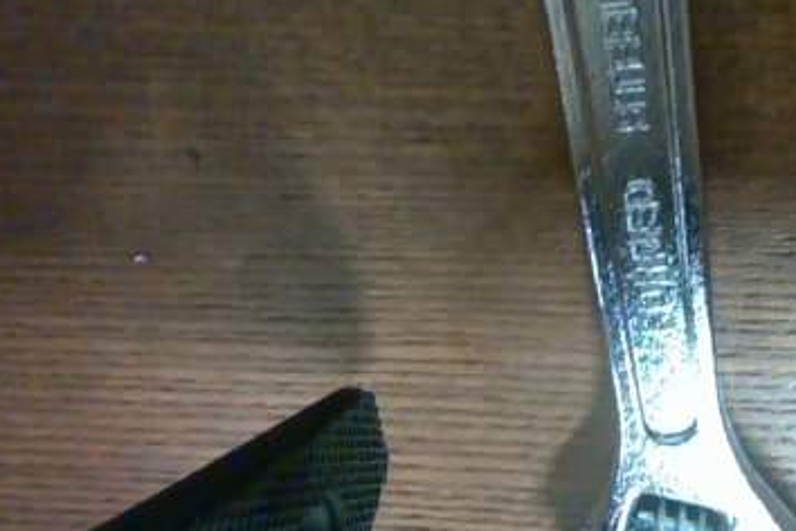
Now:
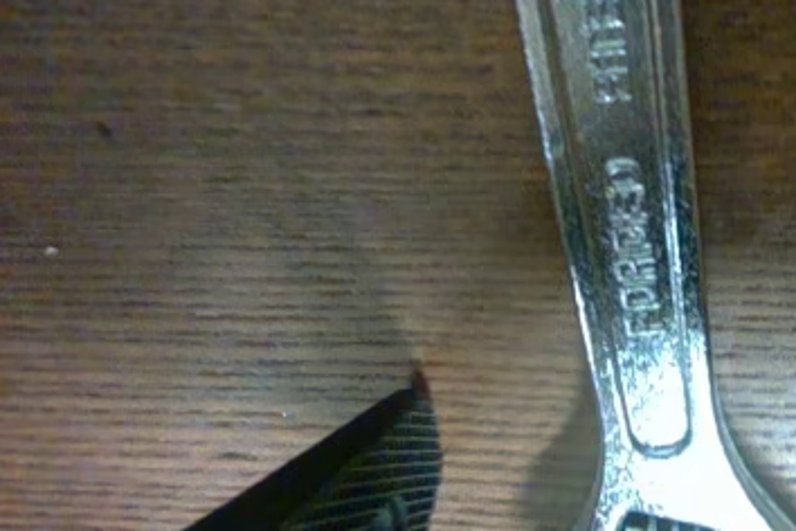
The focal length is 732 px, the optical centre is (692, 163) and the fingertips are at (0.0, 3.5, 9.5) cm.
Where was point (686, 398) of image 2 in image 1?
[694, 391]
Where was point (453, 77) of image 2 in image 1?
[496, 110]
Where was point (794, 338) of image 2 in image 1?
[789, 339]
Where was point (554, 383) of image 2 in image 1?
[576, 380]
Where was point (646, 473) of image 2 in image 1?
[658, 459]
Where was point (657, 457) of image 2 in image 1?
[668, 444]
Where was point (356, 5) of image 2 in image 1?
[415, 49]
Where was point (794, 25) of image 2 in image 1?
[787, 68]
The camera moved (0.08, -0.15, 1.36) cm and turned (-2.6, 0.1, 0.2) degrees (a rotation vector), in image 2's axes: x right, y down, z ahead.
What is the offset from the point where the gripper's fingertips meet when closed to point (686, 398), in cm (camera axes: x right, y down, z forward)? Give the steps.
Same point in image 1: (694, 391)
Lens distortion: small
With the camera's turn undone = (694, 391) rotated by (2.6, -0.1, -0.2) degrees = (693, 355)
Shift in y = 355 - 398 = -43 px
Pixels from centre = 355 - 163 = 192 px
Depth = (focal length · move down - pixels from centre · move ahead) / shift = (732 · (-0.15) - 192 · 1.36) / (-43) = (-109.8 - 261.12) / (-43) = -370.92 / (-43) = 8.6 cm
Right of the camera = (x - centre x) · depth / focal length = (686 - 692) · 8.6 / 732 = -0.1 cm
Down from the camera = (y - centre y) · depth / focal length = (398 - 163) · 8.6 / 732 = 2.8 cm
Offset = (right, down, depth) - fingertips = (-0.1, 2.8, 8.6) - (0.0, 3.5, 9.5) = (-0.1, -0.7, -0.9) cm
If I closed now, would that point be between the fingertips? yes
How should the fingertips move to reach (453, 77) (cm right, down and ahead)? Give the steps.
Same point in image 1: (496, 110)
Lens distortion: small
With the camera's turn undone = (496, 110) rotated by (2.6, -0.1, -0.2) degrees = (494, 77)
Shift in x = 494 - 453 = 41 px
Pixels from centre = 494 - 692 = -198 px
Depth = (focal length · move right - pixels from centre · move ahead) / shift = (732 · 0.08 - (-198) · 1.36) / 41 = (58.56 - (-269.28)) / 41 = 327.84 / 41 = 8.0 cm
Right of the camera = (x - centre x) · depth / focal length = (453 - 692) · 8.0 / 732 = -2.6 cm
Down from the camera = (y - centre y) · depth / focal length = (77 - 163) · 8.0 / 732 = -0.9 cm
Offset = (right, down, depth) - fingertips = (-2.6, -0.9, 8.0) - (0.0, 3.5, 9.5) = (-2.6, -4.4, -1.5) cm
If I closed now, would that point be between the fingertips? no
